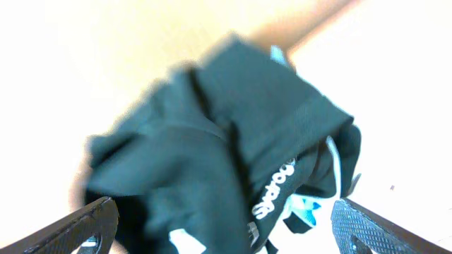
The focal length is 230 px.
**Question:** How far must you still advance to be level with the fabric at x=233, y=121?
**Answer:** 8.6 centimetres.

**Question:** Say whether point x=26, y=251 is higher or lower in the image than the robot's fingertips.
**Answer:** Lower.

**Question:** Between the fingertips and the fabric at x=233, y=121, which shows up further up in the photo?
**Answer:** The fabric at x=233, y=121.

